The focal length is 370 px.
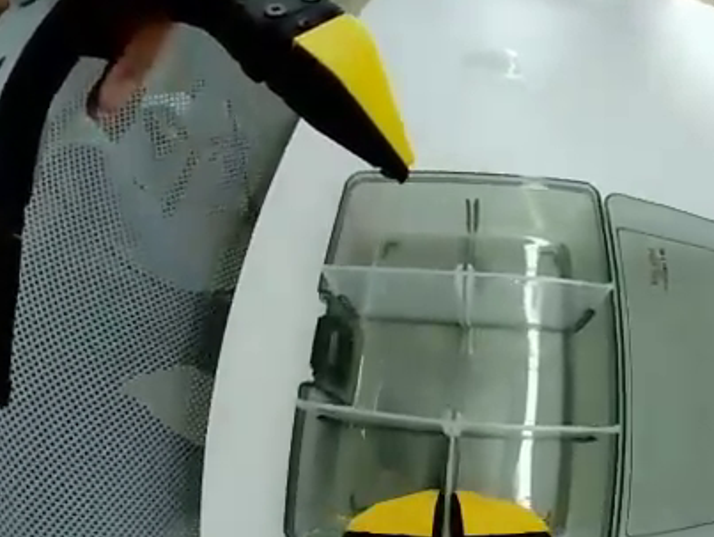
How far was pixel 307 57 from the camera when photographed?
85mm

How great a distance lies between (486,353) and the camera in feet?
0.541

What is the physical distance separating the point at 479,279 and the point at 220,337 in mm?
175

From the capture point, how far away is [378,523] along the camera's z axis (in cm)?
7.8

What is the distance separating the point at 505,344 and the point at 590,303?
4.8 centimetres

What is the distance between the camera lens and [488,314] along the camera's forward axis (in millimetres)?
163

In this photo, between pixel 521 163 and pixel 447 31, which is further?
pixel 447 31

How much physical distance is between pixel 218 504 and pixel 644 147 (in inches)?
13.93

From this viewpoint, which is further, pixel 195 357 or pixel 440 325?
pixel 195 357

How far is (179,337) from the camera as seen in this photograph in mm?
222

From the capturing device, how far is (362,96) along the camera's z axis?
89 millimetres

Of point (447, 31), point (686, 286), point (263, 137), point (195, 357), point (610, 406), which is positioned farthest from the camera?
point (447, 31)

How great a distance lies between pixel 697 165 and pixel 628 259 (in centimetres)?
14.8

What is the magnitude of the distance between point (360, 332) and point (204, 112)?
20.6 centimetres

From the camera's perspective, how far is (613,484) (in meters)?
0.091

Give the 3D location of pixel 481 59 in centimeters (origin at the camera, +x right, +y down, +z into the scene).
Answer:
(9.7, -19.0, 28.2)

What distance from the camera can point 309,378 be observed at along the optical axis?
0.184 m

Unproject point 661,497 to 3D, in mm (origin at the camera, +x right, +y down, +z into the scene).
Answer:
(123, 92, 94)

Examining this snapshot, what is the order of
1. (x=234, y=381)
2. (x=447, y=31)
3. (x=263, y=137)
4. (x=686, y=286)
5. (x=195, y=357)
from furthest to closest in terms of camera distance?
(x=447, y=31) > (x=263, y=137) > (x=195, y=357) > (x=234, y=381) > (x=686, y=286)

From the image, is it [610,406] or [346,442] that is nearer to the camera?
[610,406]

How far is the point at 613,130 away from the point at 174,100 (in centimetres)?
31.7

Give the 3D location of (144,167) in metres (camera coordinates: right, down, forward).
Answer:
(-0.152, -0.075, 0.227)

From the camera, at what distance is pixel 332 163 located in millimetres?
253
